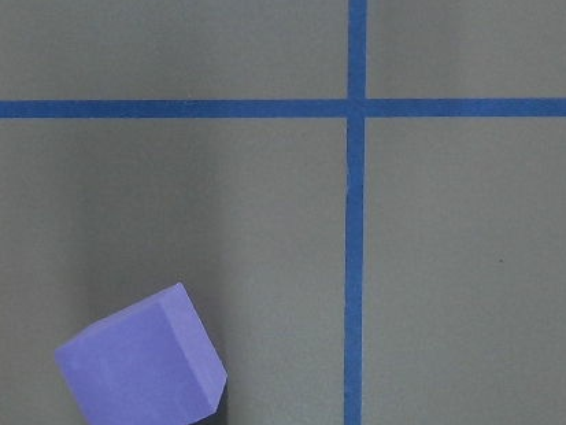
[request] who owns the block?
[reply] can't tell from a photo
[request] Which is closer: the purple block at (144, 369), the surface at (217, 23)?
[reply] It looks like the purple block at (144, 369) is nearer.
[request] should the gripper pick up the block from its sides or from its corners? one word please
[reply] sides
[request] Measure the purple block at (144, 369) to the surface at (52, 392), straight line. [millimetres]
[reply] My estimate is 100 mm.
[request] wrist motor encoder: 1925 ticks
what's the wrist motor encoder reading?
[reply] 1925 ticks
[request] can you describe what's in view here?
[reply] a purple block sits at the lower left on a plain grey surface, partly cut off by the bottom edge. two blue lines cross each other on the surface, one running across and one running up and down.
